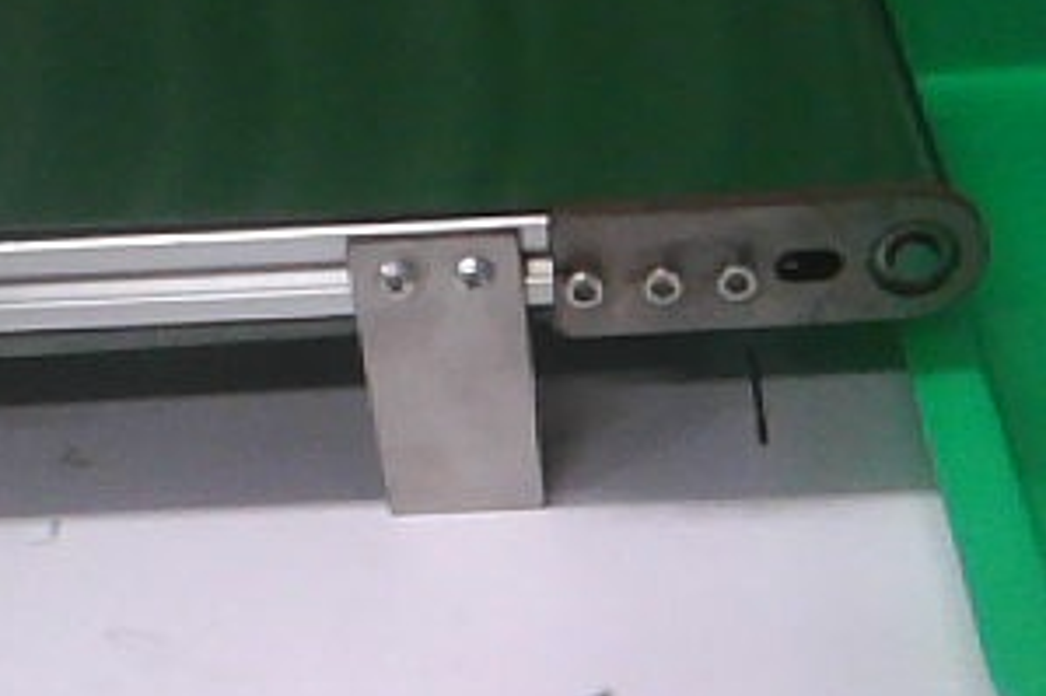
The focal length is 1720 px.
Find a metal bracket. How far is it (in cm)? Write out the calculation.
Position in the image: (442, 309)
Edges: (368, 378), (529, 366)
Apparent span = √((529 − 368)² + (378 − 366)²) = 161 px
Actual span ≈ 3.2 cm
Depth = focal length × actual span / apparent span = 1720 × 3.2 / 161 = 34.2 cm
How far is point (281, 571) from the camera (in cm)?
35.6
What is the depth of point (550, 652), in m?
0.332
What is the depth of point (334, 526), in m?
0.366
